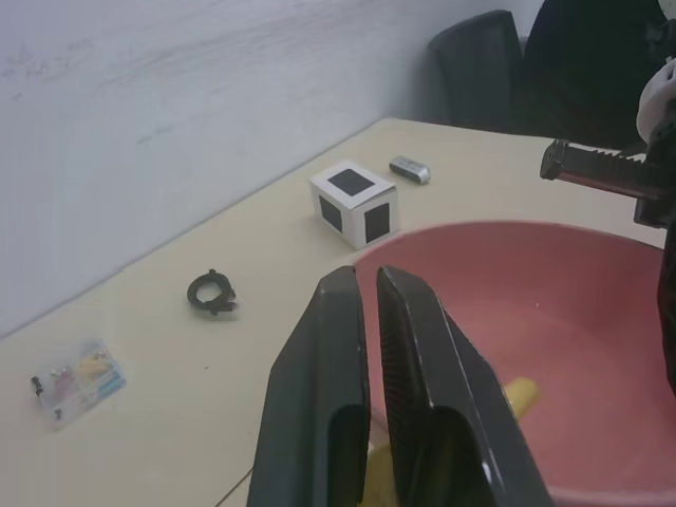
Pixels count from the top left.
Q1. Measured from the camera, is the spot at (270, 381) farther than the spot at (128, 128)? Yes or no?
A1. No.

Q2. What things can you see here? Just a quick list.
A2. Pink bowl, yellow objects, white box with dark squares, small silver item, black coil, clear plastic case, dark chair, gripper fingers

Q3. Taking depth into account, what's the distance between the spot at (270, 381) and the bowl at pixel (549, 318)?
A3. About 28.0 centimetres.

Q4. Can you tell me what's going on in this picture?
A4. Dark gripper fingers reach over a pink bowl with yellow things in it, on a pale table that also has a few small items, with another dark mechanical part at the right.

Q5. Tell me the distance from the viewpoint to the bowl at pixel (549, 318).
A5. About 29.4 centimetres.

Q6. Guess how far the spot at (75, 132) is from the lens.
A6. About 49.5 centimetres.

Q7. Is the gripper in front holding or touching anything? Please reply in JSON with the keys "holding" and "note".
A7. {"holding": "unclear", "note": "something yellow is visible by the fingers, but a grip on it can't be confirmed"}

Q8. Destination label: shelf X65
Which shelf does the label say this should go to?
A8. Shelf X65

